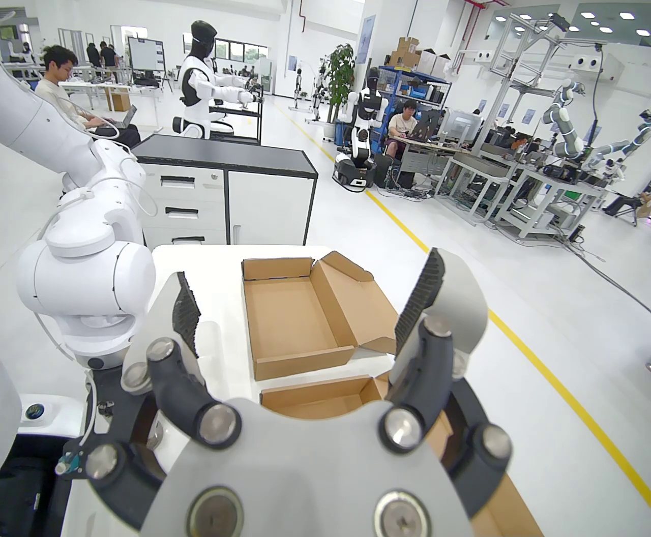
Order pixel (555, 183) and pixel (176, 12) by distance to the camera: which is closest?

Pixel (555, 183)

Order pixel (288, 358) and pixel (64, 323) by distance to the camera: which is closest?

Pixel (64, 323)

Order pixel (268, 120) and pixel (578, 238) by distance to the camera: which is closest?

Pixel (578, 238)

